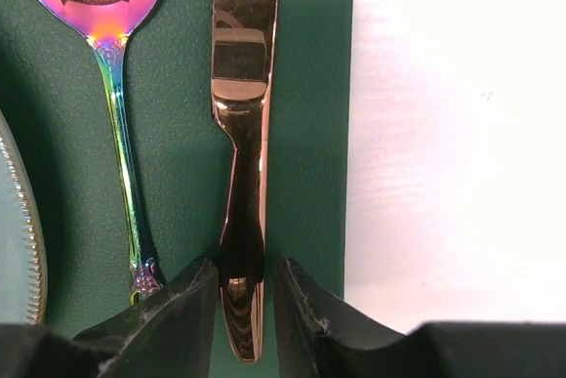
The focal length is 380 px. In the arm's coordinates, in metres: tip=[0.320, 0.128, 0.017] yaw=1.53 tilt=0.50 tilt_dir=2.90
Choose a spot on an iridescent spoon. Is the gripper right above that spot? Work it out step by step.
Iridescent spoon: pixel (104, 14)
Going straight down, the gripper lands at: (244, 264)
Gap right in the picture ~ -0.042 m
Gap up in the picture ~ 0.086 m
Picture right, in the arm's axes = (cos(yaw), sin(yaw)) = (cos(1.53), sin(1.53)) = (0.041, 0.999)
Picture up, in the arm's axes = (-sin(yaw), cos(yaw)) = (-0.999, 0.041)
Move = gap right * picture right + gap up * picture up = -0.042 * (0.041, 0.999) + 0.086 * (-0.999, 0.041) = (-0.088, -0.038) m
Goal = tip + move = (0.320, 0.128) + (-0.088, -0.038) = (0.232, 0.090) m
Length of the move = sqrt((-0.088)**2 + (-0.038)**2) = 0.096 m
Lined up (within 0.02 m)? 0.096 >= 0.02, so no
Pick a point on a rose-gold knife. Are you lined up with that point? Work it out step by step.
Rose-gold knife: pixel (246, 9)
Going straight down, the gripper lands at: (244, 264)
Gap right in the picture ~ 0.000 m
Gap up in the picture ~ 0.088 m
Picture right, in the arm's axes = (cos(yaw), sin(yaw)) = (cos(1.53), sin(1.53)) = (0.041, 0.999)
Picture up, in the arm's axes = (-sin(yaw), cos(yaw)) = (-0.999, 0.041)
Move = gap right * picture right + gap up * picture up = 0.000 * (0.041, 0.999) + 0.088 * (-0.999, 0.041) = (-0.088, 0.004) m
Goal = tip + move = (0.320, 0.128) + (-0.088, 0.004) = (0.232, 0.132) m
Length of the move = sqrt((-0.088)**2 + 0.004**2) = 0.088 m
Lined up (within 0.02 m)? 0.088 >= 0.02, so no
